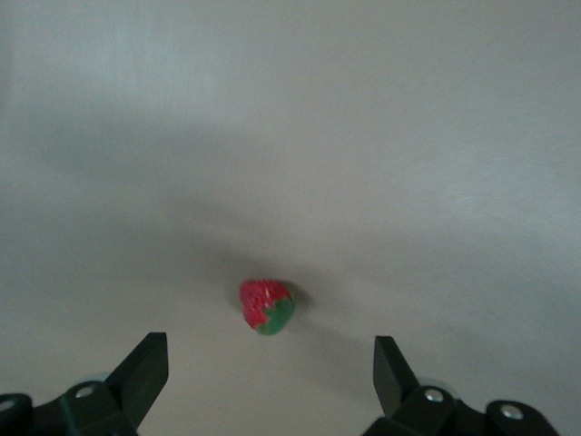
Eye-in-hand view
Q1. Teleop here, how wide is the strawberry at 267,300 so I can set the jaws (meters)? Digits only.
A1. 0.031

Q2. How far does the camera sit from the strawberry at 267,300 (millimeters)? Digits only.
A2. 200

